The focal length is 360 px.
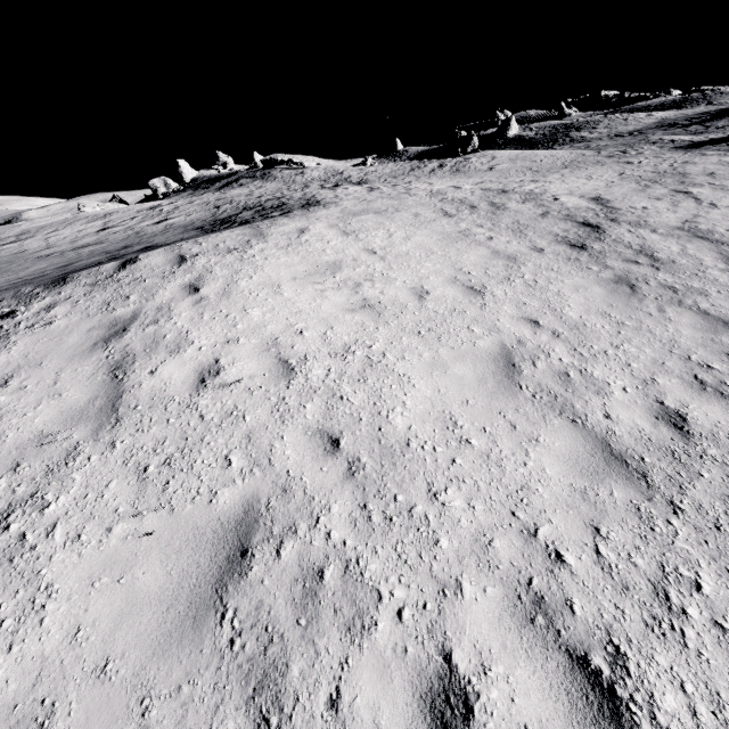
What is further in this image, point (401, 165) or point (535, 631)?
point (401, 165)

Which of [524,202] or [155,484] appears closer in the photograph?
[155,484]

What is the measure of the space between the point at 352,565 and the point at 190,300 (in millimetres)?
5173

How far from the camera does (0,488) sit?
3719 mm

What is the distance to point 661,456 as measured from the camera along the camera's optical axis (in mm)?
4039

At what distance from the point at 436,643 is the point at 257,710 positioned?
4.30 ft

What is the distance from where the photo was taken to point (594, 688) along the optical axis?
251 cm

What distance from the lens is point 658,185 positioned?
14.6 meters

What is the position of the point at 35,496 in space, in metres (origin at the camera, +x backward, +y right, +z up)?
(-3.64, -3.29, -1.32)

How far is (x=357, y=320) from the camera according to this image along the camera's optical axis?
6.14 metres

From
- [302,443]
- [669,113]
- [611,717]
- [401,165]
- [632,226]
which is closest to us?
[611,717]

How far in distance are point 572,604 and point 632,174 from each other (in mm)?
20864

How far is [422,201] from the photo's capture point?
14602 mm

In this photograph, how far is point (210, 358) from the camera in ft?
17.0

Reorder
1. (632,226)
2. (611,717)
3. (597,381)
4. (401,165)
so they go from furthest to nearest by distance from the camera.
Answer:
(401,165) > (632,226) > (597,381) > (611,717)

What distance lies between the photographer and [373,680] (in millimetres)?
2564

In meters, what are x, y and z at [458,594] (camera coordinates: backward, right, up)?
(-2.95, 0.76, -1.86)

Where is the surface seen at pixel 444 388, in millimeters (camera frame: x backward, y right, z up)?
(-4789, 1055, -322)

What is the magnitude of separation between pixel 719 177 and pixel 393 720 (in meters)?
20.7

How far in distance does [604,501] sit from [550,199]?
13.9 metres

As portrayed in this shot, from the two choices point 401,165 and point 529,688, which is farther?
point 401,165

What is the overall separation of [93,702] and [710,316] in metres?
9.11

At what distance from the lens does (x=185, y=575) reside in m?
3.09
